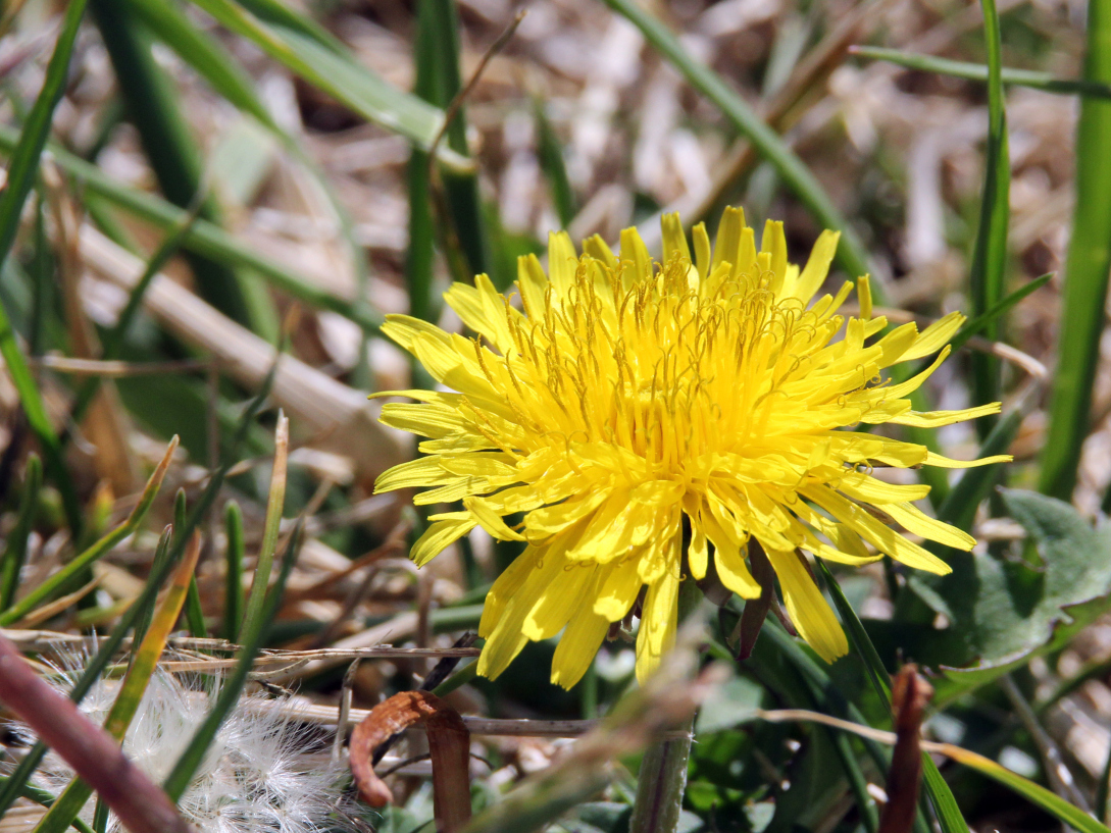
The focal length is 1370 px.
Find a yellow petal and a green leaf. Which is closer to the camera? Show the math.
Yellow petal: pixel (659, 615), depth: about 8.1 cm
Green leaf: pixel (1021, 588), depth: about 10.6 cm
Depths: 8.1 < 10.6
Closer to the camera: yellow petal
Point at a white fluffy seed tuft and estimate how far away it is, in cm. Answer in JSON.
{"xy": [229, 787], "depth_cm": 8.9}
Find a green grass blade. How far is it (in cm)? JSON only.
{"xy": [929, 781], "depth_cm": 8.6}
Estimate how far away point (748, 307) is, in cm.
9.2
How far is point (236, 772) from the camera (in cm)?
9.0
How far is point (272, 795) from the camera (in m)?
0.09
